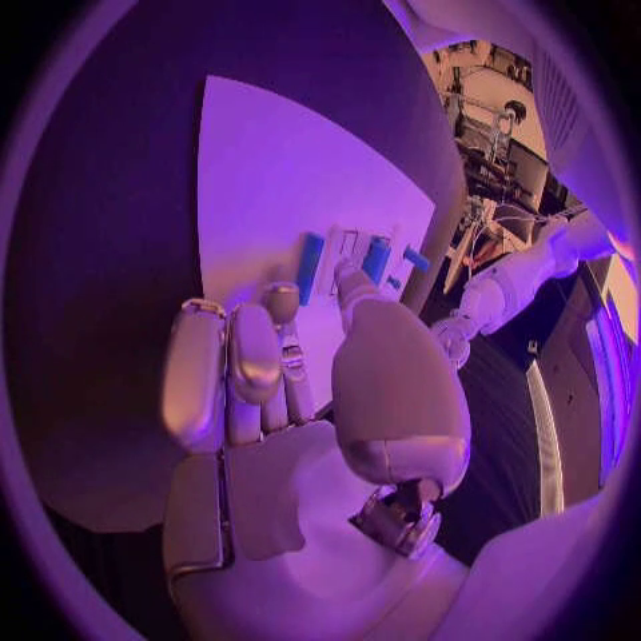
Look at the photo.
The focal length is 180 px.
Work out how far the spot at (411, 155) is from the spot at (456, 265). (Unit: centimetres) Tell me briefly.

157.6 cm

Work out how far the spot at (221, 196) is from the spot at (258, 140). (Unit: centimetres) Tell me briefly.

3.4 cm

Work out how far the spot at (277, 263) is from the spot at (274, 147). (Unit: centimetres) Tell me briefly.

6.7 cm

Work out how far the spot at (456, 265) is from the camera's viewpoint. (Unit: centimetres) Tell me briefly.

127.9 cm or so.

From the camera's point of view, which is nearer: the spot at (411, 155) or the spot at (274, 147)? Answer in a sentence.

I'd say the spot at (274, 147).

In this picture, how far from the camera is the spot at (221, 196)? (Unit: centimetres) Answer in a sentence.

The camera is 8.6 cm from the spot at (221, 196).

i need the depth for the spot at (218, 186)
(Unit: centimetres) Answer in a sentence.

It's 8.1 cm away.

